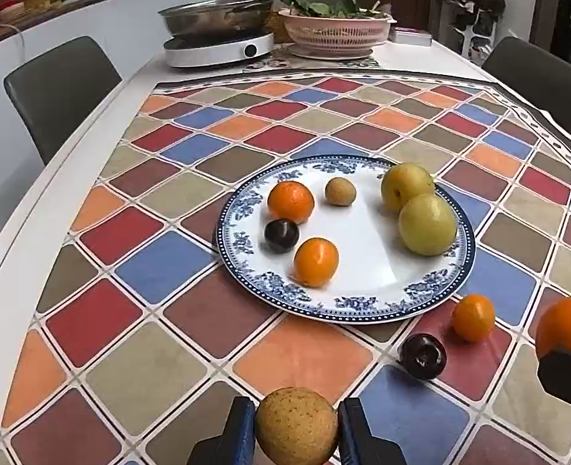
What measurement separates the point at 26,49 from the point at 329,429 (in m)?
1.484

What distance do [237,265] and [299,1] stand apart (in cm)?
80.0

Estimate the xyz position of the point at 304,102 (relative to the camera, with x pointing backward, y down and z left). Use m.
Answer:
(-0.581, -0.206, -0.029)

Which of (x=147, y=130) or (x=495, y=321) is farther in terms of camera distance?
(x=147, y=130)

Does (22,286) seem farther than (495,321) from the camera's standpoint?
Yes

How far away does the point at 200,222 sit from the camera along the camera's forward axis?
0.353 meters

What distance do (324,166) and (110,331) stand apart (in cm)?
26.2

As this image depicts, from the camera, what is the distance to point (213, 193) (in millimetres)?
389

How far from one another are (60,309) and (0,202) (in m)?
0.952

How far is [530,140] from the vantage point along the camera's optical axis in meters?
0.507

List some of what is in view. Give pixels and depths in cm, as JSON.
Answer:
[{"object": "steel pan", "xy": [217, 21], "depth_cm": 71.0}, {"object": "checkered tablecloth", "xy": [300, 361], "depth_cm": 23.6}, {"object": "dark plum", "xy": [423, 356], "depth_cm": 20.8}, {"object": "small speckled tan fruit", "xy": [296, 427], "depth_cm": 9.6}, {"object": "blue-and-white plate", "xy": [362, 299], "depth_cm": 26.0}]

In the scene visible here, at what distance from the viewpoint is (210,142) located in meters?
0.485

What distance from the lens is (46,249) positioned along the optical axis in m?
0.344

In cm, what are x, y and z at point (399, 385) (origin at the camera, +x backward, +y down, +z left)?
(-21.7, 9.3, -7.1)

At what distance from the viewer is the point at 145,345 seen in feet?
0.821

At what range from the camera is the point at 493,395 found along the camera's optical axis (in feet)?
0.674

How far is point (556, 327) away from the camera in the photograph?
11.9cm

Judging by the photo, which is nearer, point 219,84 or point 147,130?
point 147,130
